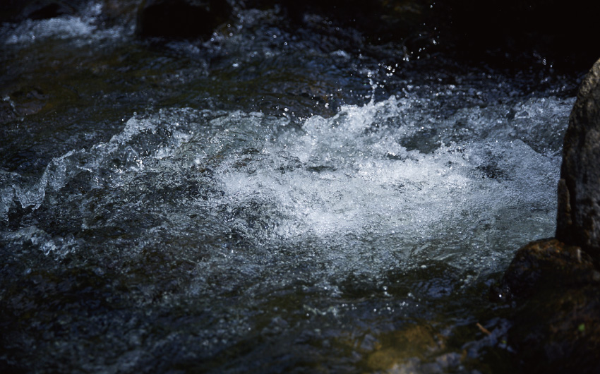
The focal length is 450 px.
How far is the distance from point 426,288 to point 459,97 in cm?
282

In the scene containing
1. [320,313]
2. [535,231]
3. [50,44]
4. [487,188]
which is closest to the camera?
[320,313]

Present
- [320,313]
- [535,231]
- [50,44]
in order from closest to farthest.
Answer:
[320,313] < [535,231] < [50,44]

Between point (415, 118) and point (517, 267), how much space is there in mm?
2330

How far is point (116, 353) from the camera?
216 centimetres

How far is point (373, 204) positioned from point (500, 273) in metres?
0.99

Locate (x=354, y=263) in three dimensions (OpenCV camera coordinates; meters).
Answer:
(0.33, 0.47, 2.72)

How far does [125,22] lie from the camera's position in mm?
6887

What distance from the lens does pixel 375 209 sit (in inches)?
125

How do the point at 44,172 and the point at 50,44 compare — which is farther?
the point at 50,44

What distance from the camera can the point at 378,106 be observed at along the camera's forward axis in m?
4.59

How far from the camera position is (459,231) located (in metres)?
2.96

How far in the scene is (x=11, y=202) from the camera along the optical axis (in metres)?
3.38

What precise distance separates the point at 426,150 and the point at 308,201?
4.26 feet

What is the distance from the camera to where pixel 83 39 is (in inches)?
254

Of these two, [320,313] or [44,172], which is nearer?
[320,313]

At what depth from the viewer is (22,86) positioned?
511cm

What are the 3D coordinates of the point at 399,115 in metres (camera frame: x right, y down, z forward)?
(0.99, -0.71, 4.45)

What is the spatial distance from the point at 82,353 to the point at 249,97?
3.16 m

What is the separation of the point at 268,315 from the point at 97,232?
4.63 feet

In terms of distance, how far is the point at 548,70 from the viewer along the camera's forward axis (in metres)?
4.90

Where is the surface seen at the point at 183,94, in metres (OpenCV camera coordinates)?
(-1.27, -1.01, 4.86)
